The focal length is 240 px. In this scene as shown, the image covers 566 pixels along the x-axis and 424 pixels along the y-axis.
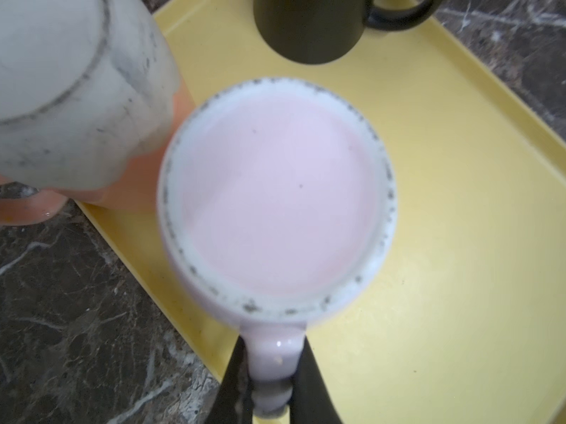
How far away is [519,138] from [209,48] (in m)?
0.24

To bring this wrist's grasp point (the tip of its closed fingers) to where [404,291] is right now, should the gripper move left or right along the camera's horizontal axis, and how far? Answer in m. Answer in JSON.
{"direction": "right", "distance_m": 0.089}

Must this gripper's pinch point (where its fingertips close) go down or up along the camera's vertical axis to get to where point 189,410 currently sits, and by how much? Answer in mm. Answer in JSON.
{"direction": "down", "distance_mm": 67}

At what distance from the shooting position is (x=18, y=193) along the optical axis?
0.507 ft

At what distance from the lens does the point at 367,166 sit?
0.06 metres

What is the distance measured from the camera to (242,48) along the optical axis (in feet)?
0.59

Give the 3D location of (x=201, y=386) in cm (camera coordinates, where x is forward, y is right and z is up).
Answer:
(14.9, -5.3, -10.5)

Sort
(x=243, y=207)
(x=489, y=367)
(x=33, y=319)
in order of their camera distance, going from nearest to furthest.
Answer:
(x=243, y=207) → (x=33, y=319) → (x=489, y=367)

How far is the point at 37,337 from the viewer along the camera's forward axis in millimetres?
144

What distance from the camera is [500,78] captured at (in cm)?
19.9

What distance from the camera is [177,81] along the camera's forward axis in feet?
0.35

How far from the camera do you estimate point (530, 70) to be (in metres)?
0.20

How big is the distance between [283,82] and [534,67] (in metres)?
0.26

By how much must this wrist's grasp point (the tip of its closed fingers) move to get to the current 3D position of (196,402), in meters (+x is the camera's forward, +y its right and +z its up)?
(0.054, -0.049, -0.063)

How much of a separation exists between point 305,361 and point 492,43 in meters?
0.27

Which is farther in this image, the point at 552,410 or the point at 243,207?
the point at 552,410

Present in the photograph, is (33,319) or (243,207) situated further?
(33,319)

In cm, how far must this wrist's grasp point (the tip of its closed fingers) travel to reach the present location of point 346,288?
6.1

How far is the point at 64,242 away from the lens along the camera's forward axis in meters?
0.15

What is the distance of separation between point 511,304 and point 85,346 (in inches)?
11.34

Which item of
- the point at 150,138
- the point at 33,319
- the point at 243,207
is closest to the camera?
the point at 243,207

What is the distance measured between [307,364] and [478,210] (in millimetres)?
182

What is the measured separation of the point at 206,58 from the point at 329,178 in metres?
0.17

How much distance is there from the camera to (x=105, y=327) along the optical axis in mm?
149

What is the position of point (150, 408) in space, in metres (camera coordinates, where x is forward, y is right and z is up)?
(0.145, -0.084, -0.117)

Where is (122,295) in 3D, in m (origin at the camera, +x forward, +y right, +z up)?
(0.152, -0.107, -0.052)
